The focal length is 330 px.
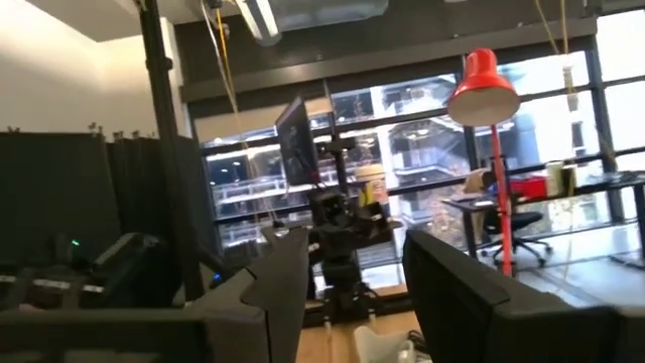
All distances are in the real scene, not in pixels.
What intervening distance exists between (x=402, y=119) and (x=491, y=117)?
316.2 centimetres

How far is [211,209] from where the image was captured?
364.7 cm

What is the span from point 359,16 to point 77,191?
3036 mm

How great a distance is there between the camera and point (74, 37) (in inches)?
102.31

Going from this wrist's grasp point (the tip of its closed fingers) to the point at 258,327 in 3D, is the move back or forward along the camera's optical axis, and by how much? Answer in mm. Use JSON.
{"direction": "back", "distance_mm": 55}

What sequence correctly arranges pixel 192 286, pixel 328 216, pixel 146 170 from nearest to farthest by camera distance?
pixel 328 216 → pixel 192 286 → pixel 146 170

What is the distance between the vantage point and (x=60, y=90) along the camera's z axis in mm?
2354

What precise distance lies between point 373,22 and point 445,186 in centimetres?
198.7

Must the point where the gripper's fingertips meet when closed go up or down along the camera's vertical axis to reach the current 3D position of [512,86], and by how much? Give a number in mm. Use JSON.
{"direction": "up", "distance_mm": 188}

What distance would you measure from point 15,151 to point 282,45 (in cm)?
255.6

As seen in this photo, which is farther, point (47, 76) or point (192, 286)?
point (47, 76)

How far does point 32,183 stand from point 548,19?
4878 mm

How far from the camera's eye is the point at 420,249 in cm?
8.7

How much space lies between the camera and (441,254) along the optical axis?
82 mm

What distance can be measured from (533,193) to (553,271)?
119.0 cm

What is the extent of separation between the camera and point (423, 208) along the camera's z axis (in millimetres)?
3636

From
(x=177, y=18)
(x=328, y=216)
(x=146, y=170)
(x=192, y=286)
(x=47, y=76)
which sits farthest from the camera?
(x=177, y=18)

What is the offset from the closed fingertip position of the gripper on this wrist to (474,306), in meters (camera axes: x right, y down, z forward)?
(0.018, 0.005, -0.046)

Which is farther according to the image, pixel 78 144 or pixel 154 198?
pixel 154 198

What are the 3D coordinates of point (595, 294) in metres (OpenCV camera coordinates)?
(2.158, 0.908, 2.611)

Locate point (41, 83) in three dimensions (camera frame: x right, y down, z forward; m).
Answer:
(-1.979, -0.687, 2.225)

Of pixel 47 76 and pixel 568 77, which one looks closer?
pixel 47 76

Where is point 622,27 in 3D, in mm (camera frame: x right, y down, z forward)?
(3337, -1760, 3675)

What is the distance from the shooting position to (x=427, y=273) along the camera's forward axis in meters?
0.083

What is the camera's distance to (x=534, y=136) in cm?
368.8

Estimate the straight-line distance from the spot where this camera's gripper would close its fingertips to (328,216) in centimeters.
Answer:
55.9

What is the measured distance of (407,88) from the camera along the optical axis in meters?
3.674
